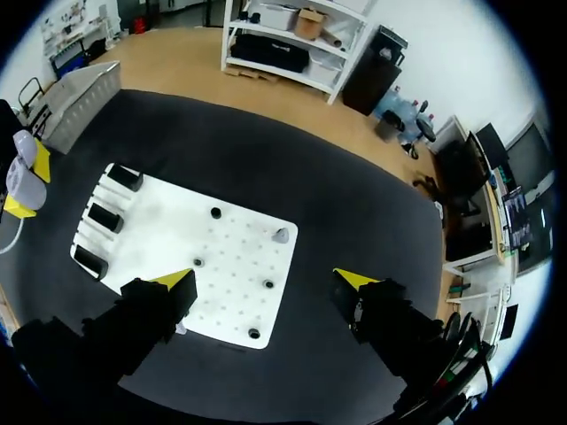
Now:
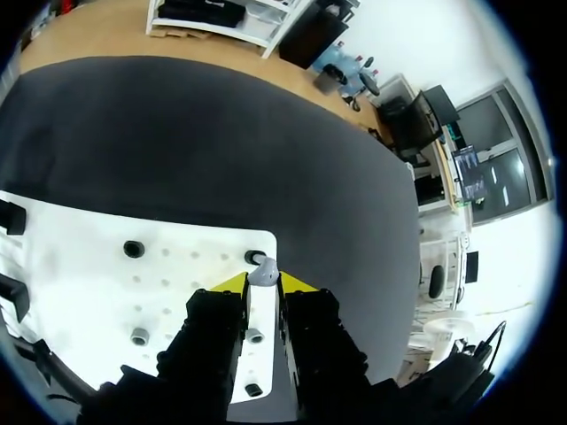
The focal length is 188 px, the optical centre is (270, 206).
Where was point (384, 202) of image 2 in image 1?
[399, 229]
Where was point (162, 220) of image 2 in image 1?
[234, 205]
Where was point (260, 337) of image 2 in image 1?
[272, 284]
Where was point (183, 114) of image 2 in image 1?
[255, 151]
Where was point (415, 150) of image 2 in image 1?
[466, 197]
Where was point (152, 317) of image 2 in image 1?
[211, 253]
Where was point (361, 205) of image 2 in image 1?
[373, 226]
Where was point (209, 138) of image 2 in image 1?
[268, 167]
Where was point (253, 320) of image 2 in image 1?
[271, 273]
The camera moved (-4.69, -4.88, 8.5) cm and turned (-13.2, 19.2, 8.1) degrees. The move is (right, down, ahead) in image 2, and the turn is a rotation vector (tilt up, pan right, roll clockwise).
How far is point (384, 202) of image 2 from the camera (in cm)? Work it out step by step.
Match in image 1: (399, 229)
Lens distortion: too large to triangulate
Depth by eye ≈ 24.4 cm
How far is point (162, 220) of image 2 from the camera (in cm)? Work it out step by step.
Match in image 1: (234, 205)
Lens distortion: too large to triangulate
Depth by eye ≈ 11.1 cm
